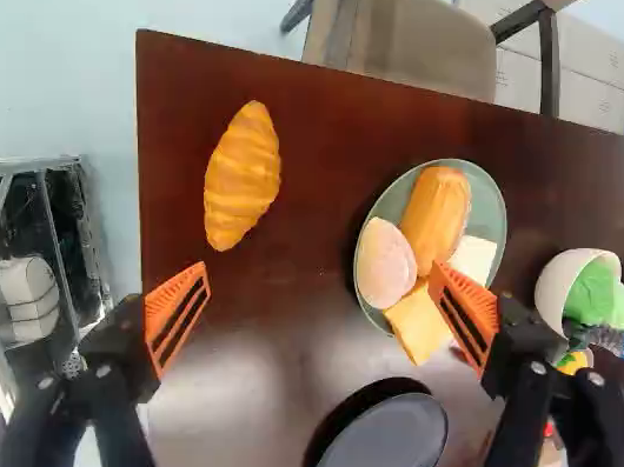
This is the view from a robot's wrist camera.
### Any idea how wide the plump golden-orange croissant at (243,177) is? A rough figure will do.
I'd put it at 7 centimeters.

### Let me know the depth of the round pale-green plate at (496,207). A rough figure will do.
About 41 centimeters.

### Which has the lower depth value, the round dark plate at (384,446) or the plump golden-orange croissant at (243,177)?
The plump golden-orange croissant is in front.

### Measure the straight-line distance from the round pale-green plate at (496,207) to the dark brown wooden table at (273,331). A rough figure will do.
My estimate is 36 centimeters.

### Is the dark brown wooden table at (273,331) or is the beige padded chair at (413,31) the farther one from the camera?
Probably the beige padded chair.

